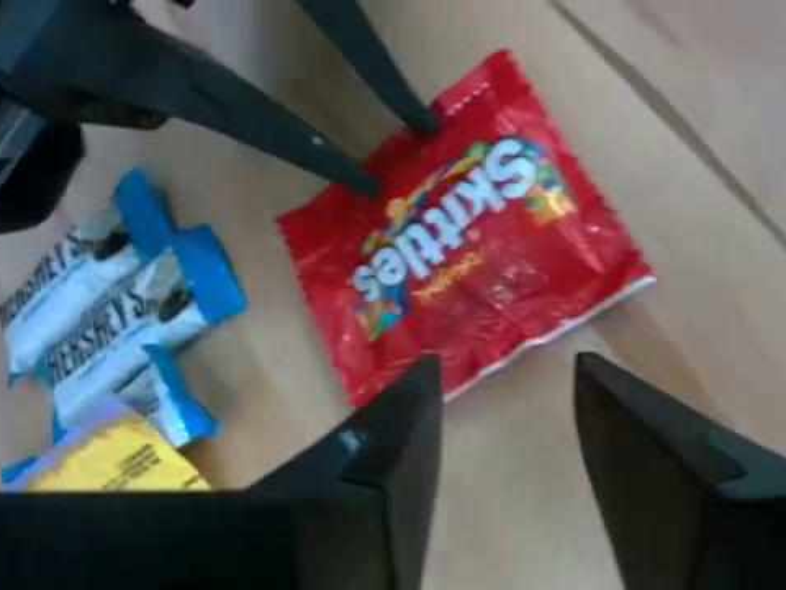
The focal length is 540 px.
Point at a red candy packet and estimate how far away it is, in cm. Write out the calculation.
Pixel: (457, 269)
Opposite edges: (321, 330), (578, 164)
Size in the image = √((578 − 321)² + (330 − 164)²) = 306 px
Real size ≈ 8.3 cm
Distance = focal length × real size / size in the image = 540 × 8.3 / 306 = 14.6 cm
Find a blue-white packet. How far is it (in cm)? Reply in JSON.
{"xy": [118, 240], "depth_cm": 17.7}
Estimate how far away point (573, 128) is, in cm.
13.5
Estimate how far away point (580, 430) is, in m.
0.10
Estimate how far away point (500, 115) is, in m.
0.14
